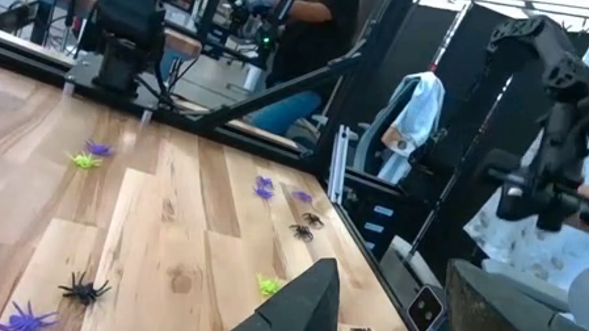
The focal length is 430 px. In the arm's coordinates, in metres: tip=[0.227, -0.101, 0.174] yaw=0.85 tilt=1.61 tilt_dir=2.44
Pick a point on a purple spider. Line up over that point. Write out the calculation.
Purple spider: at (24, 326)
Spot straight below the gripper: below the picture
Error right in the picture ≈ -0.156 m
Error up in the picture ≈ 0.133 m
Picture right, in the arm's axes = (cos(yaw), sin(yaw)) = (cos(0.85), sin(0.85)) = (0.660, 0.751)
Picture up, in the arm's axes = (-sin(yaw), cos(yaw)) = (-0.751, 0.660)
Move = error right × picture right + error up × picture up = -0.156 × (0.660, 0.751) + 0.133 × (-0.751, 0.660) = (-0.203, -0.029) m
Goal = tip + move = (0.227, -0.101) + (-0.203, -0.029) = (0.024, -0.130) m
Distance to move = √((-0.203)² + (-0.029)²) = 0.205 m
Already lined up (within 0.02 m)? 0.205 ≥ 0.02, so no
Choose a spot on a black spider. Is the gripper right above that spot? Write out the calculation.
Black spider: at (80, 289)
Spot straight below the gripper: below the picture
Error right in the picture ≈ -0.151 m
Error up in the picture ≈ 0.183 m
Picture right, in the arm's axes = (cos(yaw), sin(yaw)) = (cos(0.85), sin(0.85)) = (0.660, 0.751)
Picture up, in the arm's axes = (-sin(yaw), cos(yaw)) = (-0.751, 0.660)
Move = error right × picture right + error up × picture up = -0.151 × (0.660, 0.751) + 0.183 × (-0.751, 0.660) = (-0.237, 0.007) m
Goal = tip + move = (0.227, -0.101) + (-0.237, 0.007) = (-0.010, -0.094) m
Distance to move = √((-0.237)² + 0.007²) = 0.237 m
Lined up (within 0.02 m)? 0.237 ≥ 0.02, so no
